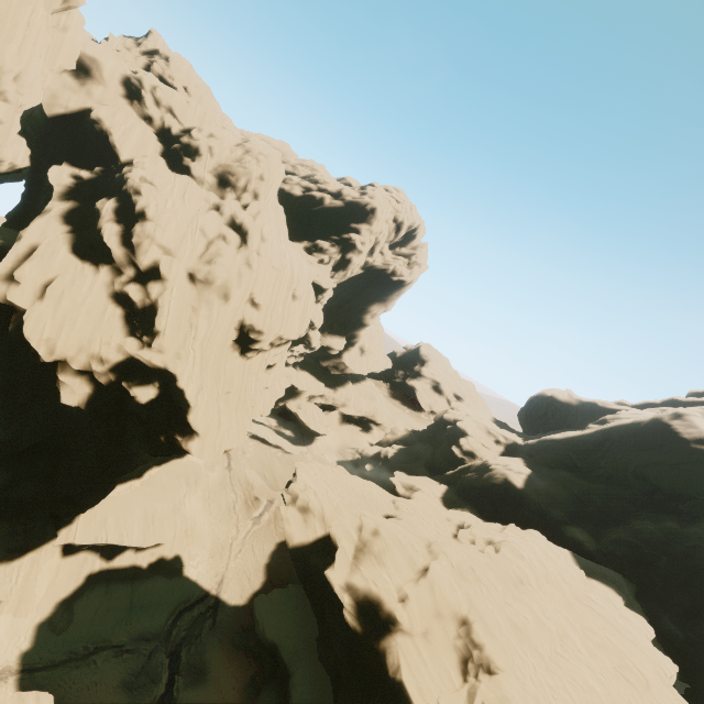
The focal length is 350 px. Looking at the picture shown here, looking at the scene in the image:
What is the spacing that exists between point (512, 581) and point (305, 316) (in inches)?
1277

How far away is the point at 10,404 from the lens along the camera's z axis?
2645 centimetres

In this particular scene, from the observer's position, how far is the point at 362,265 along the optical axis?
6031 centimetres

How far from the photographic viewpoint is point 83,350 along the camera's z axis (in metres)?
26.7

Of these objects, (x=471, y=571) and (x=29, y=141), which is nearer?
(x=471, y=571)

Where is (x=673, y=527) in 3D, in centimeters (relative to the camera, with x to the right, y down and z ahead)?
(3348, 1826, 3662)

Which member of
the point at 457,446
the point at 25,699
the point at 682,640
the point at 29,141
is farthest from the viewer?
the point at 457,446

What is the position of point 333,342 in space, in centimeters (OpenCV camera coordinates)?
(-366, -188, 7094)

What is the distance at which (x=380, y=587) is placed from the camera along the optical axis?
77.7 feet

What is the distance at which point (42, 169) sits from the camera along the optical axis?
37125mm

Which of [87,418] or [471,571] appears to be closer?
[471,571]

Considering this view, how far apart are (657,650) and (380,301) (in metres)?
57.8

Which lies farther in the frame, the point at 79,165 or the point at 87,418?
the point at 79,165

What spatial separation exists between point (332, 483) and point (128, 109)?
47.2m

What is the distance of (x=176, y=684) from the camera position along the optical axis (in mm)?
29750

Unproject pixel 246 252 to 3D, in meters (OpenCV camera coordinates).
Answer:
(-10.87, -10.30, 36.44)

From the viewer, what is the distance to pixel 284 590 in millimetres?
36094

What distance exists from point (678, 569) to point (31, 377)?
59861 millimetres

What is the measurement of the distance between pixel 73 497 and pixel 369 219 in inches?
1926

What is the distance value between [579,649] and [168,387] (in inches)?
1405

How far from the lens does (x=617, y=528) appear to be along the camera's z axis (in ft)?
128

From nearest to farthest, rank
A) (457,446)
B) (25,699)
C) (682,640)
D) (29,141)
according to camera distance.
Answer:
(25,699)
(682,640)
(29,141)
(457,446)

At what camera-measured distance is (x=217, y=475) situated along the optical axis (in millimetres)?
51031
